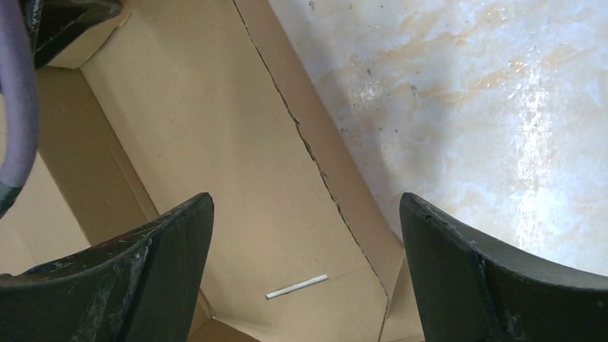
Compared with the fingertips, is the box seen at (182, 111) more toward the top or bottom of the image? top
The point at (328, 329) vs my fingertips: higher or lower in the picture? lower
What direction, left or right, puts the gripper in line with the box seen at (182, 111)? left
